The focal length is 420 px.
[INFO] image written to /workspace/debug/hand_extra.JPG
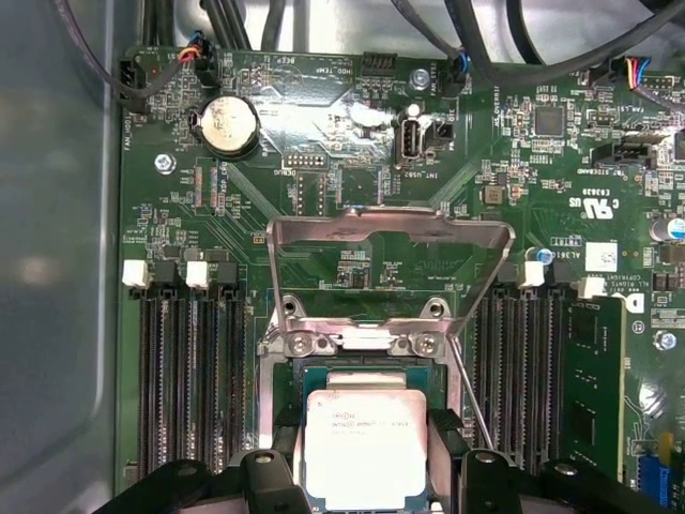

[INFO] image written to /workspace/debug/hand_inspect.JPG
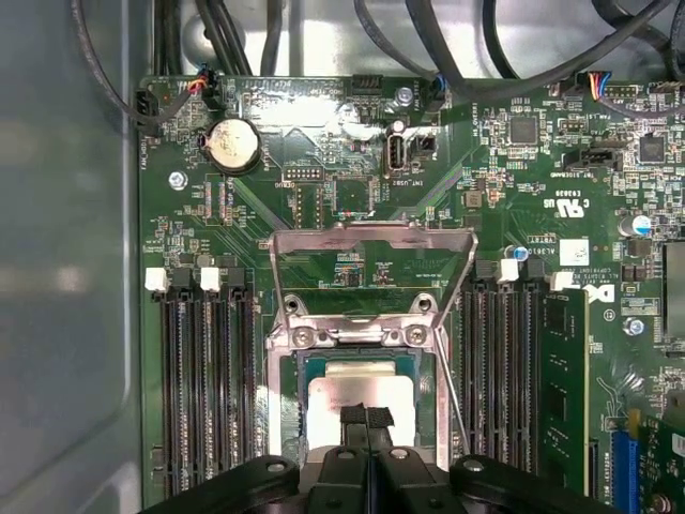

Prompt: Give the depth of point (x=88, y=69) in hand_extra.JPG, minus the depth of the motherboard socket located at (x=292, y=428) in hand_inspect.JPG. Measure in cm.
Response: -4.0 cm.

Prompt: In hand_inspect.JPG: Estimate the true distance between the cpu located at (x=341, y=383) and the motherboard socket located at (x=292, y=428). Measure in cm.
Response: 2.9 cm.

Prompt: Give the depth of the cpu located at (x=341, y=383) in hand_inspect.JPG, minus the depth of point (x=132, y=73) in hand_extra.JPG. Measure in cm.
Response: 2.4 cm.

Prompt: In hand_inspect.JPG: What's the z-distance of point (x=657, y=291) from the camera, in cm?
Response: 18.7 cm.

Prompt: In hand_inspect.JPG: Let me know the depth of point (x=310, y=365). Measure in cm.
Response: 17.4 cm.

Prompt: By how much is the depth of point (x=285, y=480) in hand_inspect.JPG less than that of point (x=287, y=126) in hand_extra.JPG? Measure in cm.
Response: 5.9 cm.

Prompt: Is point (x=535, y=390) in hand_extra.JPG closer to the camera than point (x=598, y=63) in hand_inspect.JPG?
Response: Yes.

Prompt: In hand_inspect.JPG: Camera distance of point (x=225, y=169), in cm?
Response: 17.5 cm.

